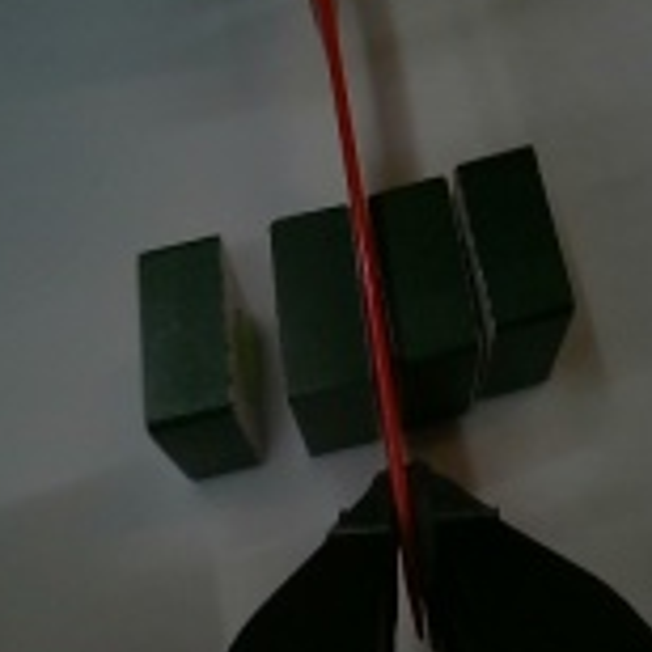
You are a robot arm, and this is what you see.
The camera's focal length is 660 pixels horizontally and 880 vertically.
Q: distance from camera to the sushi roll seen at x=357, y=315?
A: 0.157 meters
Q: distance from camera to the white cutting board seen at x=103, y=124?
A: 0.237 meters
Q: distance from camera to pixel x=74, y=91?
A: 0.243 meters
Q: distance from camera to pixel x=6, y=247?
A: 0.228 meters
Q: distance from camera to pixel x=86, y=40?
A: 0.249 meters
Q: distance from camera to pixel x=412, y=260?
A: 0.159 meters
